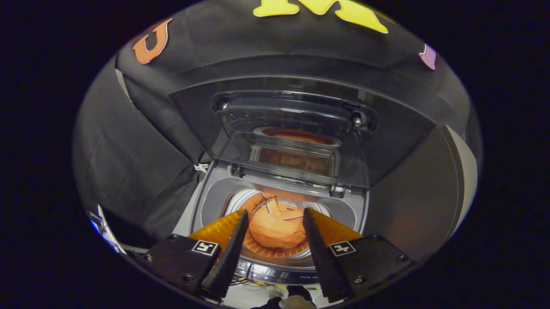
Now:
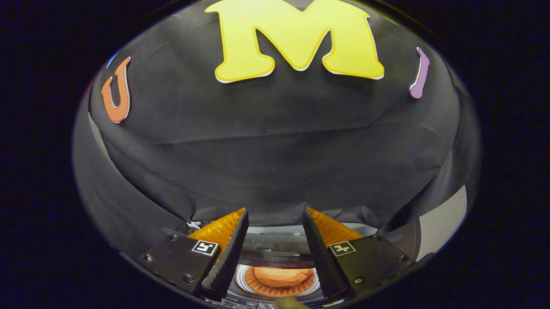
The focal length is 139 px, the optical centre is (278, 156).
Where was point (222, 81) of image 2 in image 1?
[257, 15]
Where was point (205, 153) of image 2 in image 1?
[229, 74]
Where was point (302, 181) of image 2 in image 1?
hidden
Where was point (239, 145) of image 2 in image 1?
[264, 64]
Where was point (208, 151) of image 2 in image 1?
[232, 72]
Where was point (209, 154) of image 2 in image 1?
[232, 75]
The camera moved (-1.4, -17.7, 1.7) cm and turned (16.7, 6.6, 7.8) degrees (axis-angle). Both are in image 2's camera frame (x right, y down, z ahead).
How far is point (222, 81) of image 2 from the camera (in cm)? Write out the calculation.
Same point in image 1: (257, 15)
Lens distortion: too large to triangulate
Estimated depth ≈ 24.1 cm
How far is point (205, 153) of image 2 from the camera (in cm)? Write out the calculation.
Same point in image 1: (229, 74)
Lens distortion: too large to triangulate
Estimated depth ≈ 43.0 cm
